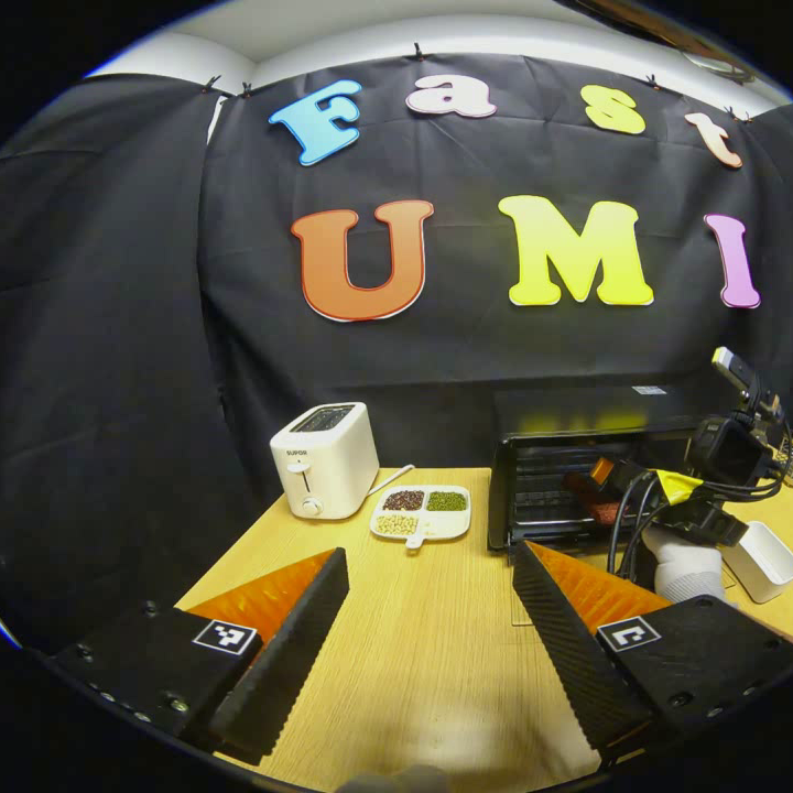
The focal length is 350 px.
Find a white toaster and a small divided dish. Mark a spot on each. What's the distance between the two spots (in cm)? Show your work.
White toaster: pixel (322, 447), depth ≈ 46.9 cm
Small divided dish: pixel (420, 510), depth ≈ 51.1 cm
Offset in the image plane ≈ 17.7 cm
Depth offset = 51.1 − 46.9 = 4.2 cm
Total distance = √(offset in the image plane² + depth offset²) = √(17.7² + 4.2²) = 18.2 cm
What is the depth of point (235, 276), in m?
0.615
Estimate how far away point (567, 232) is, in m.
0.613
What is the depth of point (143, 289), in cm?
46.2
